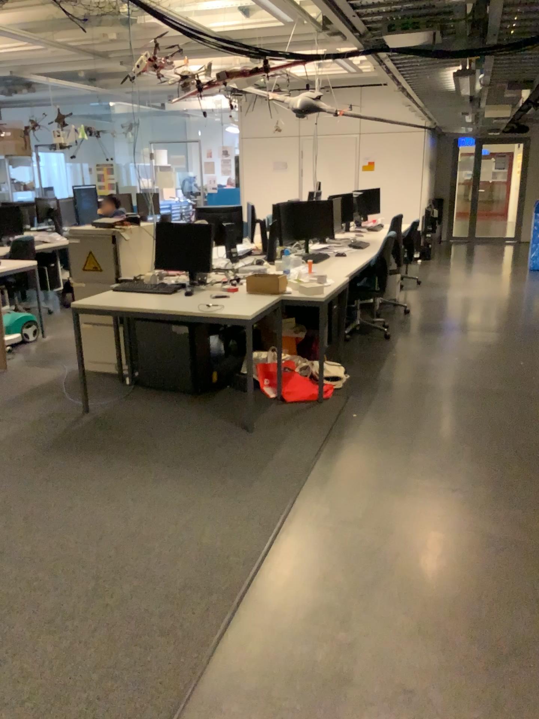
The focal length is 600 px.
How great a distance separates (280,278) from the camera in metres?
4.22

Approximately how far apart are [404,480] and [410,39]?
7.14 feet

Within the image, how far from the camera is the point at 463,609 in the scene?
2131mm

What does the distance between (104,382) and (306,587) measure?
8.87 ft

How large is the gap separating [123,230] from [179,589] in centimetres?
303

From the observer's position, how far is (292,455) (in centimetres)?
333

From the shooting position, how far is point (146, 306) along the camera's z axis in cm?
374

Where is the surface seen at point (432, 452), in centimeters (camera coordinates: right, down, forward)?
(90, 55, 332)

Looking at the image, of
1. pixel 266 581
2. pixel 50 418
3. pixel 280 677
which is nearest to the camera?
pixel 280 677

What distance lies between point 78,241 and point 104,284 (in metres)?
0.36

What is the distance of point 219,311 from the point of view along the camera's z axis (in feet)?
12.1

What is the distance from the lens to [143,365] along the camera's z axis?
4.36 metres

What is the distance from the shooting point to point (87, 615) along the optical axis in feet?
6.95

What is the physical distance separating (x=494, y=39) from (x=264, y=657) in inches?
120

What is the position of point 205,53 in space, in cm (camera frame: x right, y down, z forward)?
(-38, -180, 363)

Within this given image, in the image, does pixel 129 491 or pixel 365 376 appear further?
pixel 365 376

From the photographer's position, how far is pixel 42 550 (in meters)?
2.48

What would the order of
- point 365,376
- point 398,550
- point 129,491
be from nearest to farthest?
1. point 398,550
2. point 129,491
3. point 365,376

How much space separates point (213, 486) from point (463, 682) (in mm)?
1495

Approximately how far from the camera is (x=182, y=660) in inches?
75.7

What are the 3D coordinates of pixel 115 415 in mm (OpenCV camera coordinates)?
(-987, 413, 3877)

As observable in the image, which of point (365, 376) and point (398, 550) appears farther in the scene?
point (365, 376)

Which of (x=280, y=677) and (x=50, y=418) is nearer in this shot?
(x=280, y=677)
